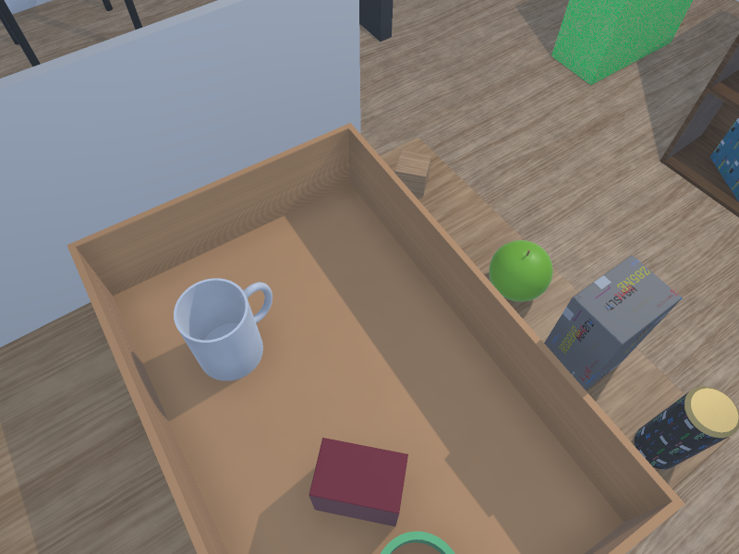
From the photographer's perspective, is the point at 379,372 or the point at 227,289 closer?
the point at 227,289

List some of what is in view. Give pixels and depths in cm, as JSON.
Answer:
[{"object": "box", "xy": [610, 320], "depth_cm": 56.8}, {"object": "mug", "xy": [217, 319], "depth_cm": 72.9}, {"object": "can", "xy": [687, 427], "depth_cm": 56.2}, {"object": "block", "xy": [414, 171], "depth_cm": 84.1}]

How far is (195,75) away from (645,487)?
2.587ft

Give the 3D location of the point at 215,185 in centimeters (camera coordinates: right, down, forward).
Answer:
(-20.0, -11.9, 72.8)

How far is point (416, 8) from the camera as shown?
7.741 feet

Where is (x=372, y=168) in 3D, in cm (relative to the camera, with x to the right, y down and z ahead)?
(0.4, -15.0, 77.8)

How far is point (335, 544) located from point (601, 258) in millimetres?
1346

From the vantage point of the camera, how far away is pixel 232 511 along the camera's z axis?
626mm

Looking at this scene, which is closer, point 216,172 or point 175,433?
point 175,433

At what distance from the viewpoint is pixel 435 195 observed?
0.878m

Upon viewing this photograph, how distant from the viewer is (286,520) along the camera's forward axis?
621 mm

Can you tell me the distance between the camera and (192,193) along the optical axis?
0.721 meters

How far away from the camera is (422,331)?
74.7cm

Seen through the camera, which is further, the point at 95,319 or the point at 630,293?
the point at 95,319

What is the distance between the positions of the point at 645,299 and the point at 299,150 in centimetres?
46.6

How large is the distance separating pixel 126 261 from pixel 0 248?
268 mm

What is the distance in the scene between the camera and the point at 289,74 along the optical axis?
3.082 ft

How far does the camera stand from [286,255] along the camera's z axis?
0.812 meters
